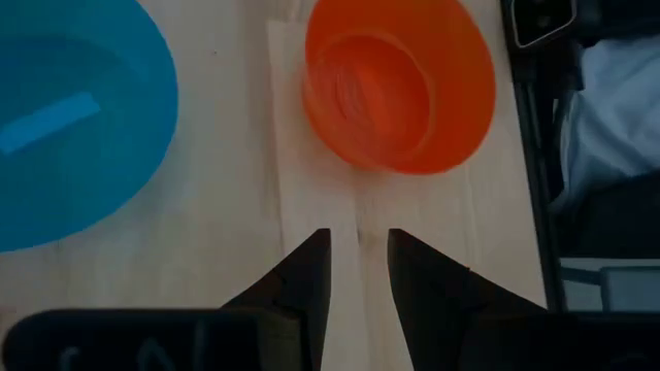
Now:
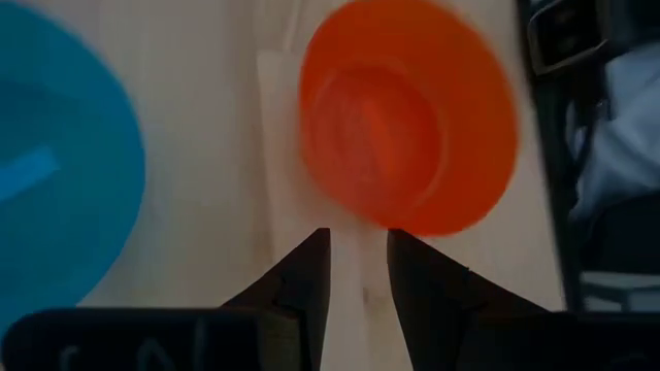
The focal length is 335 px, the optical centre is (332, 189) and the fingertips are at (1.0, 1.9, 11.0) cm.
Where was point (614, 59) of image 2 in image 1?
[591, 47]
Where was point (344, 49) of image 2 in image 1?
[344, 18]
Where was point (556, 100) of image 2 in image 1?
[534, 78]
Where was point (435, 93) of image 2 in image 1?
[423, 59]
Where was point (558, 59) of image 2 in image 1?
[534, 37]
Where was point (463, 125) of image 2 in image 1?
[448, 87]
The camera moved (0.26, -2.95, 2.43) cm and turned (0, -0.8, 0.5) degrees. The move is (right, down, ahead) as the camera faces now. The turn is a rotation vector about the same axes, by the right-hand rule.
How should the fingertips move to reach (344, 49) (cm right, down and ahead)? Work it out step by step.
In image 1: (344, 18)
Lens distortion: small
Corrected for the turn = (344, 18) rotated by (0, 0.8, -0.5) degrees = (347, 18)
Parallax in y = 18 - 49 = -31 px
Pixels from centre = 18 - 189 = -171 px
Depth = (focal length * move down - pixels from centre * move ahead) / parallax = (335 * (-2.95) - (-171) * 2.43) / (-31) = (-988.25 - (-415.53)) / (-31) = -572.72 / (-31) = 18.5 cm
Right of the camera = (x - centre x) * depth / focal length = (344 - 332) * 18.5 / 335 = 0.7 cm
Down from the camera = (y - centre y) * depth / focal length = (49 - 189) * 18.5 / 335 = -7.7 cm
Offset = (right, down, depth) - fingertips = (0.7, -7.7, 18.5) - (1.0, 1.9, 11.0) = (-0.3, -9.6, 7.5) cm
Would the fingertips close on that exact spot? no
